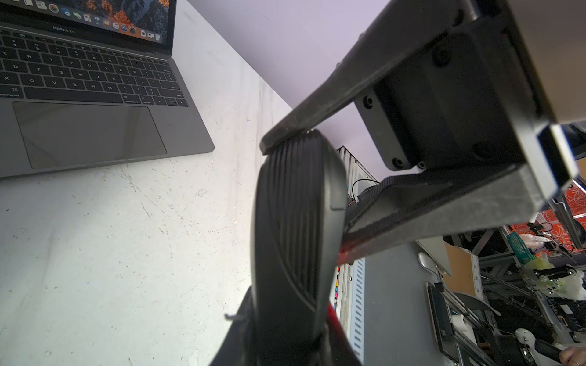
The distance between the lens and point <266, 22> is 58 centimeters.
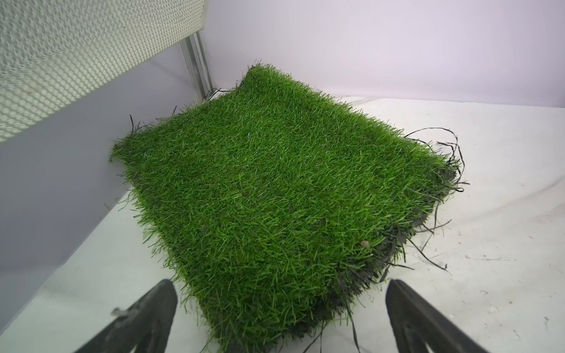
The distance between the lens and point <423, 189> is 20 centimeters.
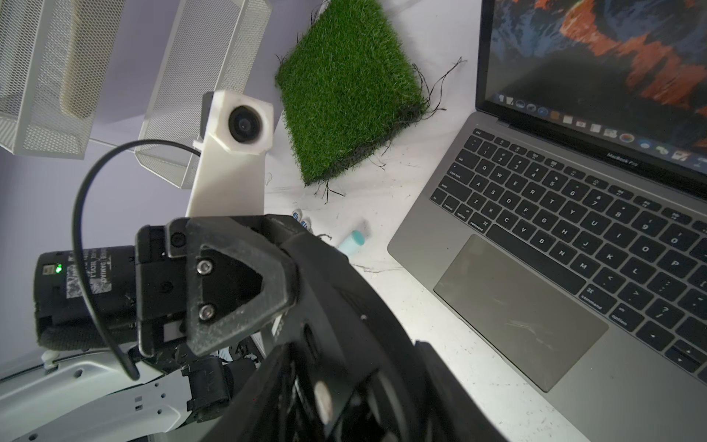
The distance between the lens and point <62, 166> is 42 centimeters.
